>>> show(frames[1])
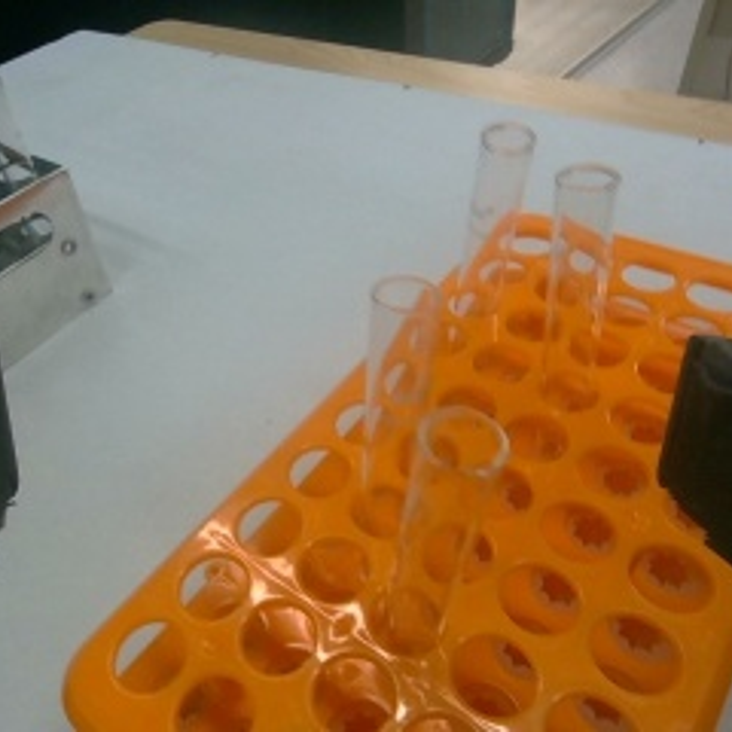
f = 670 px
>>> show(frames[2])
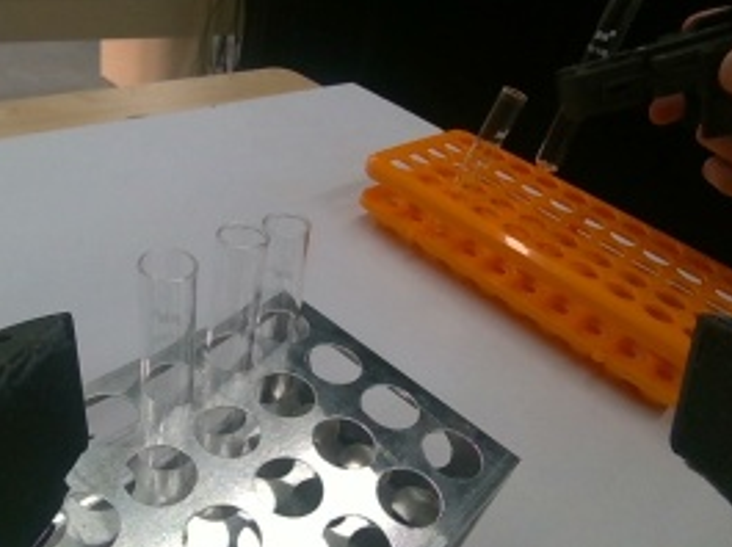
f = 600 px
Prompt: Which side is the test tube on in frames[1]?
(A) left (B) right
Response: B

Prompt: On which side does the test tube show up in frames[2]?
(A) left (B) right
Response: A

